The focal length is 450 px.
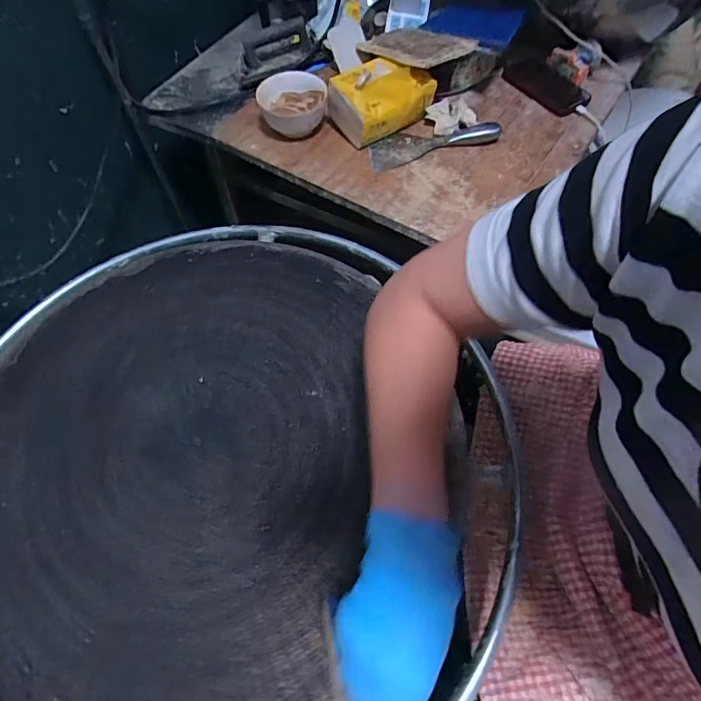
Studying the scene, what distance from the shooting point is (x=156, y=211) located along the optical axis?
1132 mm

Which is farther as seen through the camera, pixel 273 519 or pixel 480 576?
pixel 480 576

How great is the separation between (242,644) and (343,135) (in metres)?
0.736

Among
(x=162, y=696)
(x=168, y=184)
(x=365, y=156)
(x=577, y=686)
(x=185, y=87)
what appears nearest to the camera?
(x=162, y=696)

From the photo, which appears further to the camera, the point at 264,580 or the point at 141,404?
the point at 141,404

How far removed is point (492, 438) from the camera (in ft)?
2.000

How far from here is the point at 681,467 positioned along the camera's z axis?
0.834 ft

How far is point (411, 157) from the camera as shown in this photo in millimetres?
733

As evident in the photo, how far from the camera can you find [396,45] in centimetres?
74.2

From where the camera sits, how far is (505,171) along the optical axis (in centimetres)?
71.3

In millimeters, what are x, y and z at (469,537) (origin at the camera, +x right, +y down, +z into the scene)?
(152, 238, 571)

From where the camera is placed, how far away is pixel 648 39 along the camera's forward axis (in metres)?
0.833

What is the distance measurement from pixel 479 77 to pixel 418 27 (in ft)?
0.484

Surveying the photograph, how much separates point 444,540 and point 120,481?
355 millimetres

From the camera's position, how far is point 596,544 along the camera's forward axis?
1.457 feet

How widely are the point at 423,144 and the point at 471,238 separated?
492 mm

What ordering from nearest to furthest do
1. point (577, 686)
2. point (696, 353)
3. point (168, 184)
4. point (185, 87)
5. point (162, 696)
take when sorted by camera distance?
point (696, 353) < point (162, 696) < point (577, 686) < point (185, 87) < point (168, 184)

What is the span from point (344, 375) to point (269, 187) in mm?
658

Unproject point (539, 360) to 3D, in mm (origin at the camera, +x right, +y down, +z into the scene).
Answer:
(255, 13, 605)

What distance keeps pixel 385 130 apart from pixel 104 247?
0.740 metres

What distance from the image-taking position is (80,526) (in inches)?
18.11

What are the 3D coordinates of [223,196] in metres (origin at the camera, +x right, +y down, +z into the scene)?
(-0.309, -0.375, 1.095)

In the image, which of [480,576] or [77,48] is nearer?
[480,576]
